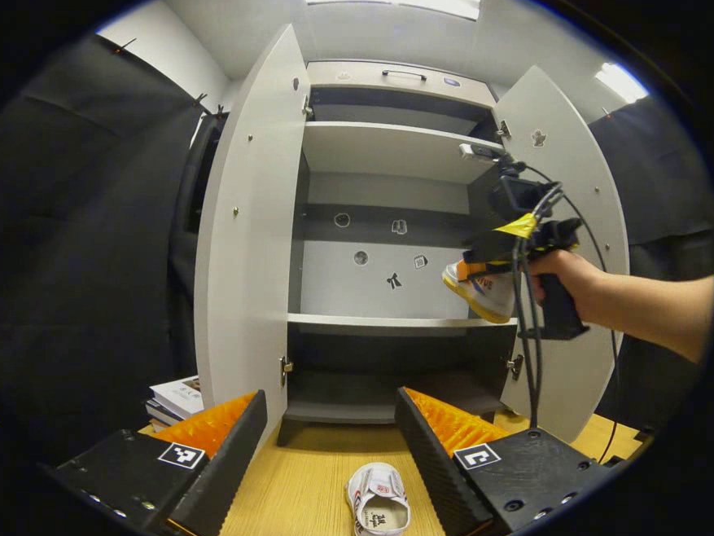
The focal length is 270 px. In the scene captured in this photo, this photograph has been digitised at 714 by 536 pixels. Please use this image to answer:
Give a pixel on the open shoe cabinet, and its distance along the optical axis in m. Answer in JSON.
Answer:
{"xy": [391, 147], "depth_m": 0.602}

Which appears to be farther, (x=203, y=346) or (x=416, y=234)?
(x=416, y=234)

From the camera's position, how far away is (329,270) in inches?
26.70

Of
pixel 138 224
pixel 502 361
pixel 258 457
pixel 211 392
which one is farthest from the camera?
pixel 138 224

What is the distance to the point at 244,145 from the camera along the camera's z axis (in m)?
0.248

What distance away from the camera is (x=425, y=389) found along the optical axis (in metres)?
0.515

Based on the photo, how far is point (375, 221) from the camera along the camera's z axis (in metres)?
0.696

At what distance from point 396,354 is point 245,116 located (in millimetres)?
689

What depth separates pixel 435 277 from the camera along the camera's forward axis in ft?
2.315

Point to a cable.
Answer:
[536, 362]

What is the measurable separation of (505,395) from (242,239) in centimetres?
57.9

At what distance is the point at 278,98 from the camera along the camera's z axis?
0.330 meters

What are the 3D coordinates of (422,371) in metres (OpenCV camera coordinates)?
(0.181, 0.312, 0.631)

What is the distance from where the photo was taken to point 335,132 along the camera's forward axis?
0.543 m

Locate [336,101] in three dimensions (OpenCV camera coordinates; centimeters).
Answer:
(-4.7, -54.3, 60.1)

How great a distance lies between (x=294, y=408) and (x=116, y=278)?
0.726m

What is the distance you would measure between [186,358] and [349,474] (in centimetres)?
79.2

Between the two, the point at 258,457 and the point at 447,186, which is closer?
the point at 258,457

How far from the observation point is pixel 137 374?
585 mm
